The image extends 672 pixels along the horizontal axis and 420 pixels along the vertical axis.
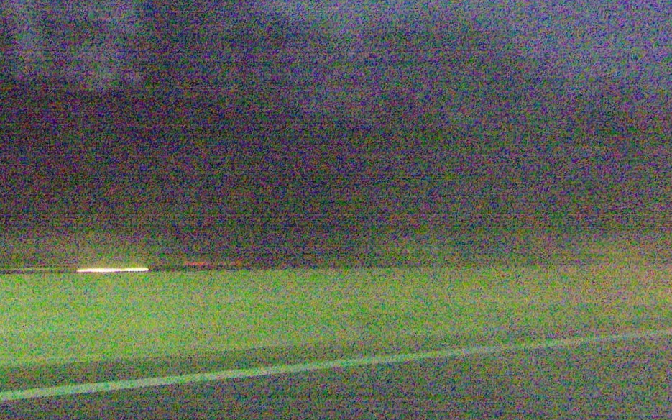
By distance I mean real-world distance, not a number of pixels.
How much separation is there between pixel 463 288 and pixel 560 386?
3.86 metres

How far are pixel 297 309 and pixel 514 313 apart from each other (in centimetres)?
386

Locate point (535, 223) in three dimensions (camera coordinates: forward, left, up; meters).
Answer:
(51.54, -13.77, -0.92)

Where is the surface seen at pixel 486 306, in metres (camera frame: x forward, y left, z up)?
(10.93, -2.22, -1.38)

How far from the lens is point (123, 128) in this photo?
116 feet

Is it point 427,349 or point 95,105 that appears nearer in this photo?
point 427,349

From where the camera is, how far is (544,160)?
69.9 metres

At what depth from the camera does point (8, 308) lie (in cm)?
695

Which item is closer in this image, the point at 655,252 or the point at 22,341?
the point at 22,341

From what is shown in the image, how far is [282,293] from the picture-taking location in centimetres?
889

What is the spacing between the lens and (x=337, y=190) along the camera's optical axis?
1676 inches

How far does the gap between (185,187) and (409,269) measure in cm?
2851

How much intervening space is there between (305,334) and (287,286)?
620 millimetres

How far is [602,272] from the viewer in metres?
12.8

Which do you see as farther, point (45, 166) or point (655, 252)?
point (45, 166)

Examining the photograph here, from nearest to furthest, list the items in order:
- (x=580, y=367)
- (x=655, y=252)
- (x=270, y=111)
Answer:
(x=580, y=367), (x=655, y=252), (x=270, y=111)

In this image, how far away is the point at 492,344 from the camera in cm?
905

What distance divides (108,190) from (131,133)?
10.3ft

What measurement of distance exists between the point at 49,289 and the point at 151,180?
32.1 m

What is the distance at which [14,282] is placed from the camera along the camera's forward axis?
6.98 m

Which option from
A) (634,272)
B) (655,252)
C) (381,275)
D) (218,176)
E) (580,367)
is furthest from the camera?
(218,176)

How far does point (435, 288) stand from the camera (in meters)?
10.4

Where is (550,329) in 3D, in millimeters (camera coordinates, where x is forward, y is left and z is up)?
(10229, -2942, -1590)
